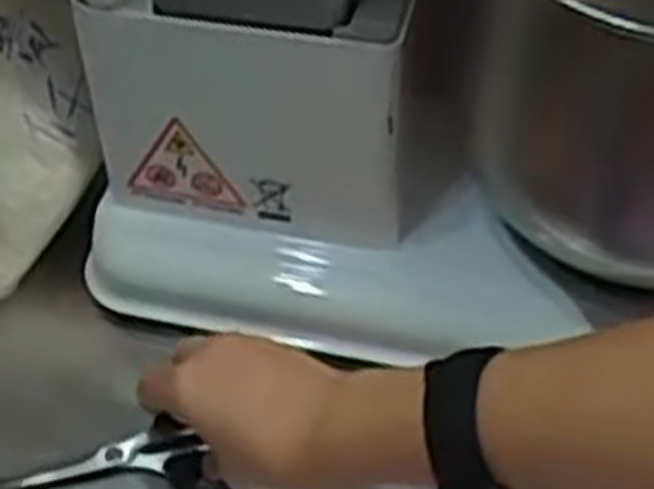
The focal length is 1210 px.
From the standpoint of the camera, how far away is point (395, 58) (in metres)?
0.535

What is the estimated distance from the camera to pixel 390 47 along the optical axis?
53.0cm

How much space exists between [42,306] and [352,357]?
0.612 ft

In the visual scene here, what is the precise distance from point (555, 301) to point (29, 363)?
0.325m

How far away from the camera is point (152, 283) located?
646mm

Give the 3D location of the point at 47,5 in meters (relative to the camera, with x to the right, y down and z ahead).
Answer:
(-0.139, -0.118, 0.590)

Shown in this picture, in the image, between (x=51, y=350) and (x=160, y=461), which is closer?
(x=160, y=461)

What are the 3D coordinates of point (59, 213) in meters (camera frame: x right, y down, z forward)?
(-0.145, -0.017, 0.651)

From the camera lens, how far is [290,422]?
0.504m

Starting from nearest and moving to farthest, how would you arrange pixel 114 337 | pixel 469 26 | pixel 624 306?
pixel 469 26, pixel 624 306, pixel 114 337

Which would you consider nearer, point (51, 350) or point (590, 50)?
point (590, 50)

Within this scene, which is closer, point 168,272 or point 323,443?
point 323,443

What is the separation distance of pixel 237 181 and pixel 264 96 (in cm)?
6.8

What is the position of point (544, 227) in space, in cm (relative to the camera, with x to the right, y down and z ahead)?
(10.1, -0.8, 57.1)

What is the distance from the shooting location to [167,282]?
2.113 ft

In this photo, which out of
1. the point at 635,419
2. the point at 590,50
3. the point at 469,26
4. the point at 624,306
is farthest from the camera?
the point at 624,306

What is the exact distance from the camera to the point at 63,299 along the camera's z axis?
0.698m

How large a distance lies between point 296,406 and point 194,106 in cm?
16.5

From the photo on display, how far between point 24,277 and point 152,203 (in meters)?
0.094

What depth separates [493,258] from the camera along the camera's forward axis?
60.8 cm

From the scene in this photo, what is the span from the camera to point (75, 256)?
0.687 m

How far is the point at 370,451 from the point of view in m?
0.494

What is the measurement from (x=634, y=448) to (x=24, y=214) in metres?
0.358
